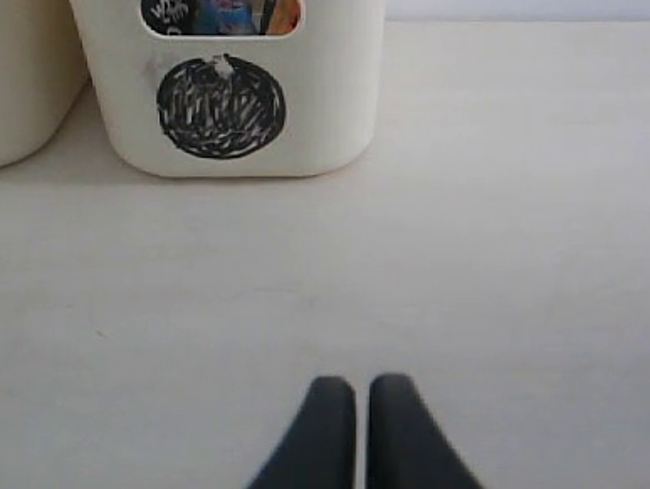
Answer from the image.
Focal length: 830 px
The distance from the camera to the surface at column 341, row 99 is 45.0 centimeters.
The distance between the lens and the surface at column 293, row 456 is 9.2 centimeters.
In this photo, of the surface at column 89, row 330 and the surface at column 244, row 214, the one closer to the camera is the surface at column 89, row 330.
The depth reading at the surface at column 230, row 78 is 42.8 centimeters.
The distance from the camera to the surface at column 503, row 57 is 60.2 centimeters.
